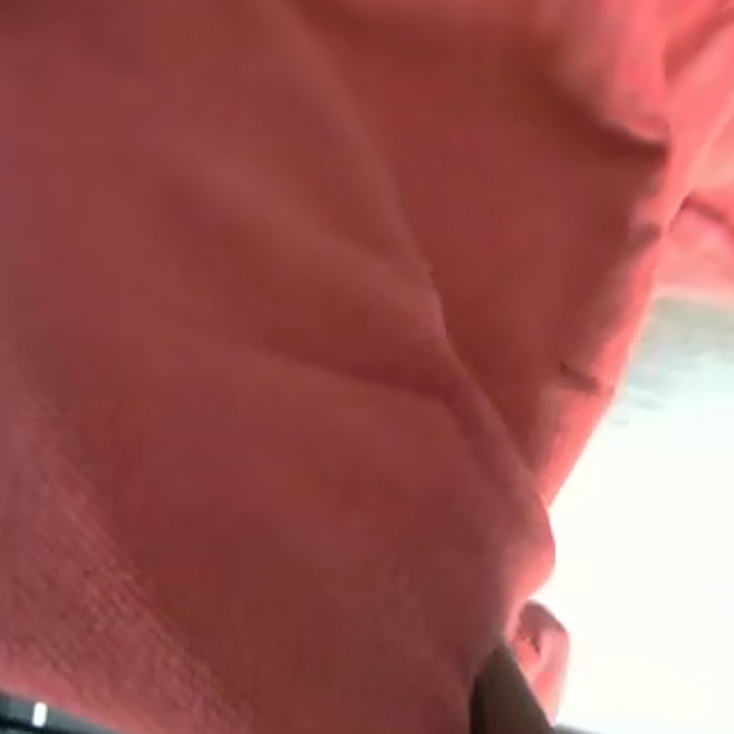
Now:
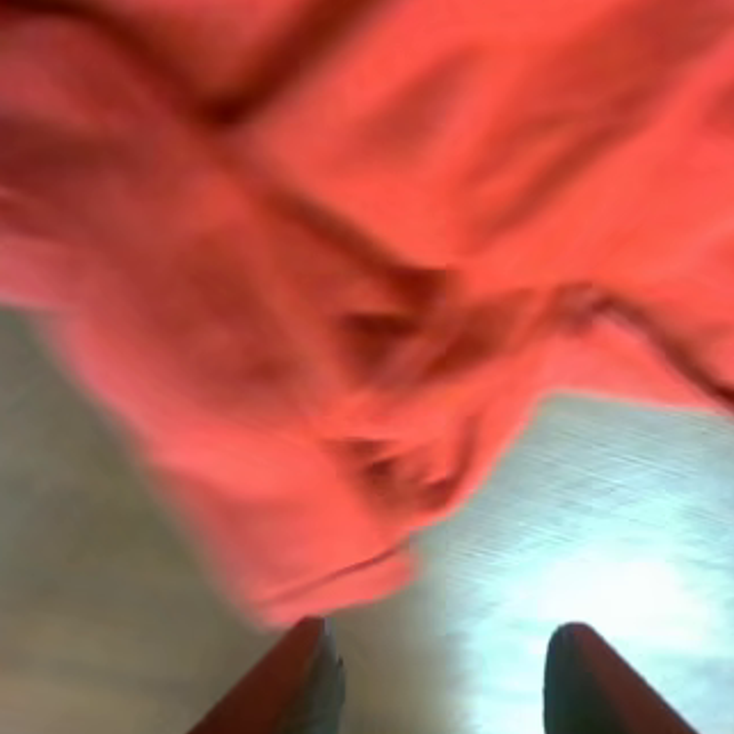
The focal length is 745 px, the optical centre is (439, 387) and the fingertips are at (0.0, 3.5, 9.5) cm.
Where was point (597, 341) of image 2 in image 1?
[684, 237]
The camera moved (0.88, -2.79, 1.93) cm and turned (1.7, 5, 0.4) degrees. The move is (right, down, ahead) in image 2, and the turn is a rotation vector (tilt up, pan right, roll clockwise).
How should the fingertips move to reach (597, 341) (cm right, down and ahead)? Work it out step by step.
In image 1: (684, 237)
Lens distortion: small
Without the rotation = (684, 237) rotated by (-1.7, -5, -0.4) degrees = (612, 262)
Shift in y = 262 - 341 = -79 px
Pixels from centre = 262 - 387 = -125 px
Depth = (focal length * move down - pixels from centre * move ahead) / shift = (745 * (-2.79) - (-125) * 1.93) / (-79) = (-2078.55 - (-241.25)) / (-79) = -1837.3 / (-79) = 23.3 cm
Right of the camera = (x - centre x) * depth / focal length = (597 - 439) * 23.3 / 745 = 4.9 cm
Down from the camera = (y - centre y) * depth / focal length = (341 - 387) * 23.3 / 745 = -1.4 cm
Offset = (right, down, depth) - fingertips = (4.9, -1.4, 23.3) - (0.0, 3.5, 9.5) = (4.9, -4.9, 13.8) cm
Between the fingers? no
